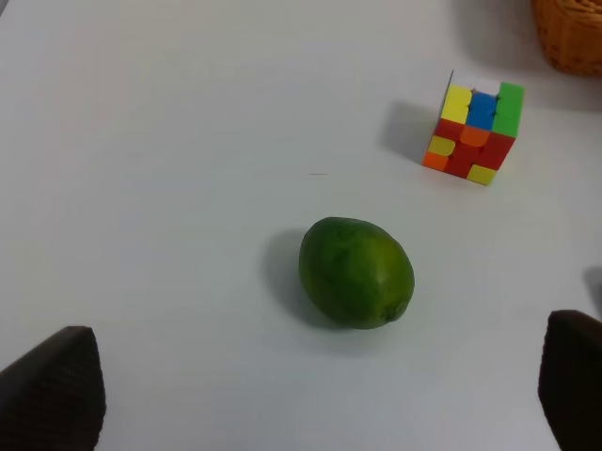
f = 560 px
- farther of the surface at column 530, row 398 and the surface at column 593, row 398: the surface at column 530, row 398
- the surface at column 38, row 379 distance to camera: 9.6 centimeters
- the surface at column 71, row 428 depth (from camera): 10.8 centimeters
